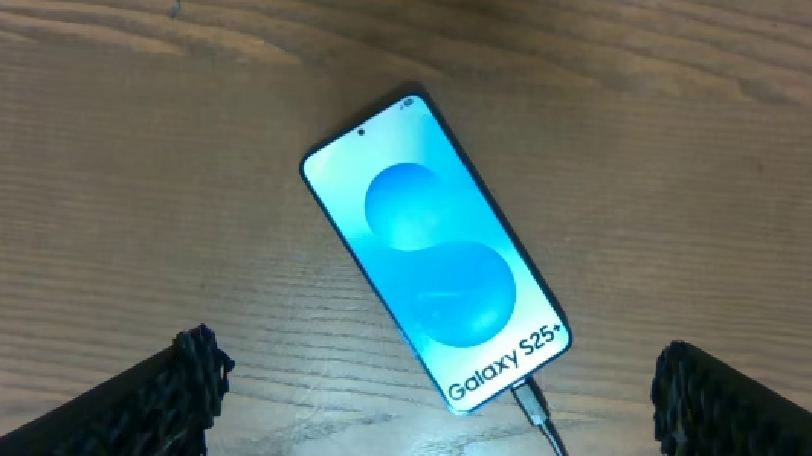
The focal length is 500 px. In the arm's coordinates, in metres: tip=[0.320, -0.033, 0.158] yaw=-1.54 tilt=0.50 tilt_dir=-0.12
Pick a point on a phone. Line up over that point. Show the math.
Phone: pixel (435, 270)
Going straight down, the gripper lands at: (411, 274)
Gap right in the picture ≈ 0.012 m
Gap up in the picture ≈ 0.003 m
Picture right, in the arm's axes = (cos(yaw), sin(yaw)) = (cos(-1.54), sin(-1.54)) = (0.031, -1.000)
Picture up, in the arm's axes = (-sin(yaw), cos(yaw)) = (1.000, 0.031)
Move = gap right · picture right + gap up · picture up = 0.012 · (0.031, -1.000) + 0.003 · (1.000, 0.031) = (0.003, -0.012) m
Target = tip + move = (0.320, -0.033) + (0.003, -0.012) = (0.323, -0.045) m
Length of the move = √(0.003² + (-0.012)²) = 0.012 m
Lined up before moving (within 0.02 m)? 0.012 < 0.02, so yes
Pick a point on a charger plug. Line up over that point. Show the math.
Charger plug: pixel (531, 407)
Going straight down, the gripper lands at: (411, 274)
Gap right in the picture ≈ 0.063 m
Gap up in the picture ≈ -0.071 m
Picture right, in the arm's axes = (cos(yaw), sin(yaw)) = (cos(-1.54), sin(-1.54)) = (0.031, -1.000)
Picture up, in the arm's axes = (-sin(yaw), cos(yaw)) = (1.000, 0.031)
Move = gap right · picture right + gap up · picture up = 0.063 · (0.031, -1.000) + (-0.071) · (1.000, 0.031) = (-0.069, -0.065) m
Target = tip + move = (0.320, -0.033) + (-0.069, -0.065) = (0.251, -0.098) m
Length of the move = √((-0.069)² + (-0.065)²) = 0.095 m
Lined up before moving (within 0.02 m)? 0.095 ≥ 0.02, so no
